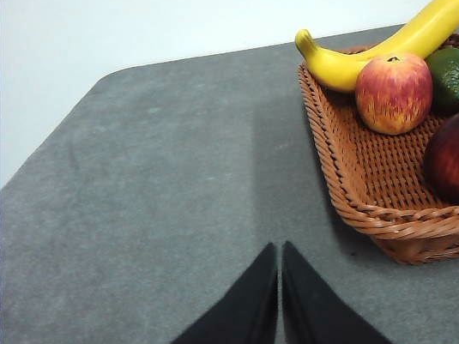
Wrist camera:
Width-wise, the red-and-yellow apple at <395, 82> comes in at 0.067 m.
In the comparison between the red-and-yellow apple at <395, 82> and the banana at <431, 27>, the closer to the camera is the red-and-yellow apple.
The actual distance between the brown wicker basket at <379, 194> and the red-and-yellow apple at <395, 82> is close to 0.102 m.
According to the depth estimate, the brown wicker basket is 0.308 m from the camera.
